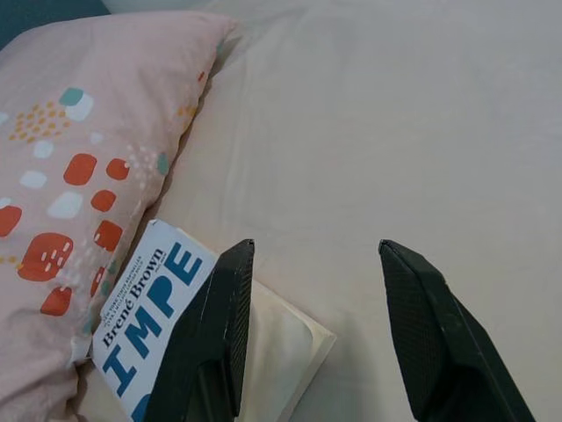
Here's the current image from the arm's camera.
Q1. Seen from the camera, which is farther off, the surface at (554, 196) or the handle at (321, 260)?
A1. Not visible.

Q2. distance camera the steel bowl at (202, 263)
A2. No steel bowl in this image.

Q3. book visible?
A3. Yes.

